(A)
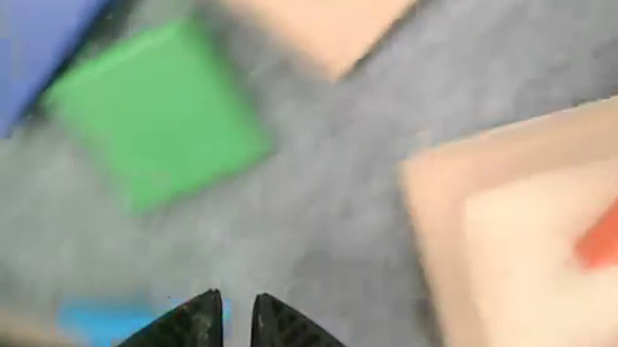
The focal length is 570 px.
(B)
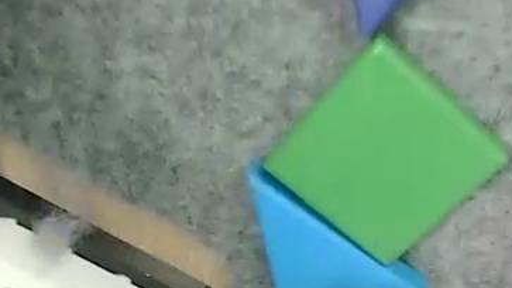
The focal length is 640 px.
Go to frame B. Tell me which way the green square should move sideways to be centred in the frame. Left
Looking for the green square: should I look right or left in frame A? Left
